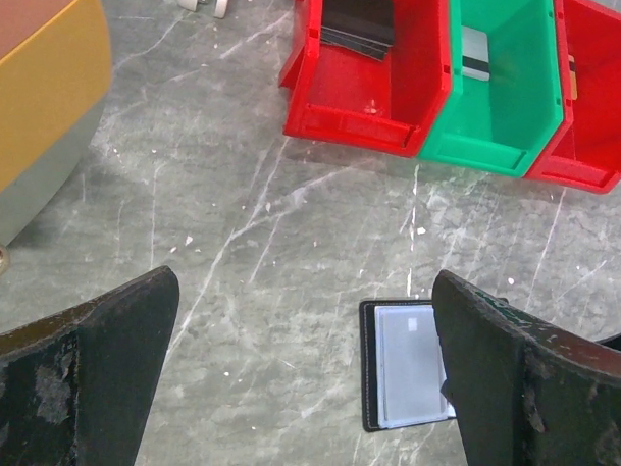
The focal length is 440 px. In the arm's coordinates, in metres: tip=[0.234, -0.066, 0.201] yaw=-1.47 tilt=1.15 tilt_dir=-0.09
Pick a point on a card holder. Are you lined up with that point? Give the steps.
Card holder: at (404, 402)
Spot straight below the gripper: (210, 299)
Offset right in the picture ≈ 0.161 m
Offset up in the picture ≈ -0.080 m
Picture right, in the arm's axes = (cos(yaw), sin(yaw)) = (cos(-1.47), sin(-1.47)) = (0.101, -0.995)
Picture up, in the arm's axes = (-sin(yaw), cos(yaw)) = (0.995, 0.101)
Move = offset right · picture right + offset up · picture up = 0.161 · (0.101, -0.995) + (-0.080) · (0.995, 0.101) = (-0.063, -0.168) m
Goal = tip + move = (0.234, -0.066) + (-0.063, -0.168) = (0.171, -0.234) m
Distance to move = √((-0.063)² + (-0.168)²) = 0.179 m
Lined up (within 0.02 m)? 0.179 ≥ 0.02, so no
